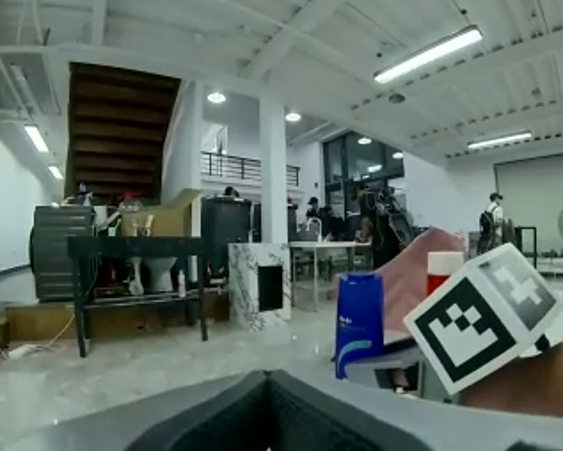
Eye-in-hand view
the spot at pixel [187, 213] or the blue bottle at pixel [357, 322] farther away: the spot at pixel [187, 213]
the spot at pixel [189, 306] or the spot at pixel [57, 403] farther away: the spot at pixel [189, 306]
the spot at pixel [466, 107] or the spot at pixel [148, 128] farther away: the spot at pixel [466, 107]
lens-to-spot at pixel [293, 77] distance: 3.32 m
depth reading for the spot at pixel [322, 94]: 3.80 m
